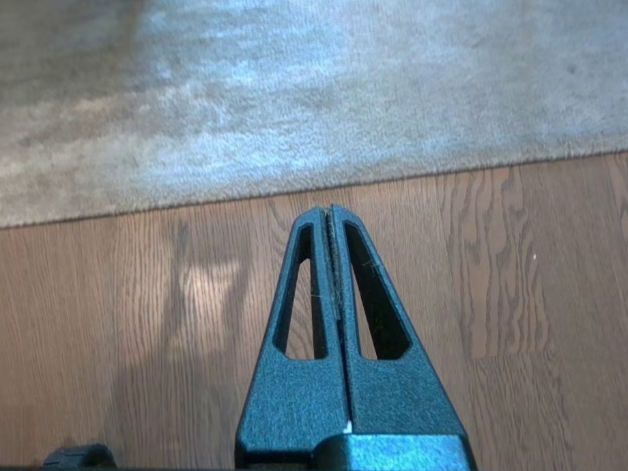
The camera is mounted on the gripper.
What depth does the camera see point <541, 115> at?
The camera sees point <541, 115> at a depth of 0.676 meters.
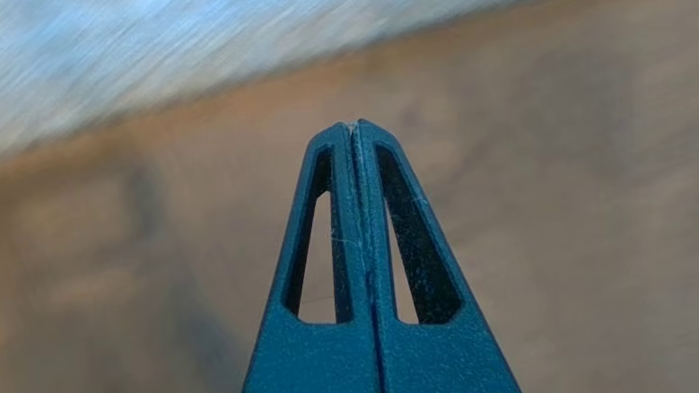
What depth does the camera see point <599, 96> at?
The camera sees point <599, 96> at a depth of 0.305 meters.
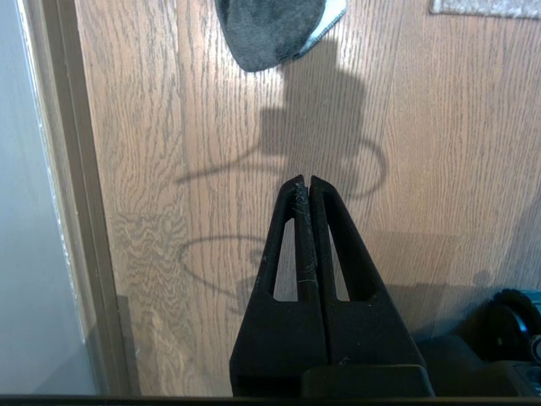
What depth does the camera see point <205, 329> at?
The camera sees point <205, 329> at a depth of 0.595 meters.
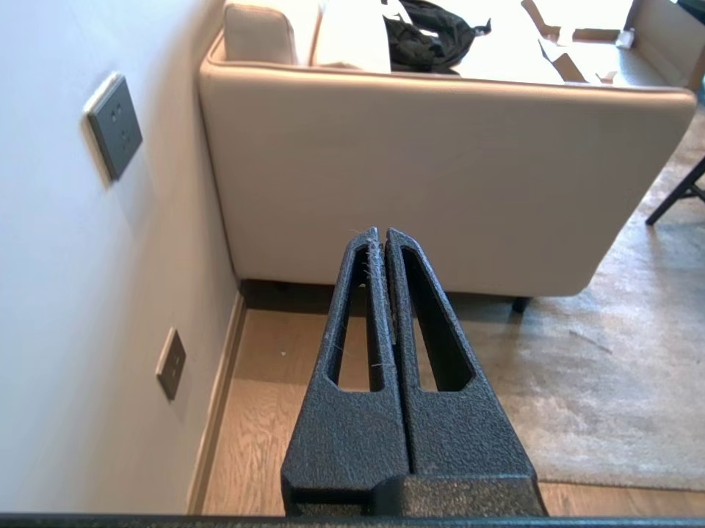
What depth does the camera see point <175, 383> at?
The camera sees point <175, 383> at a depth of 0.760 meters.
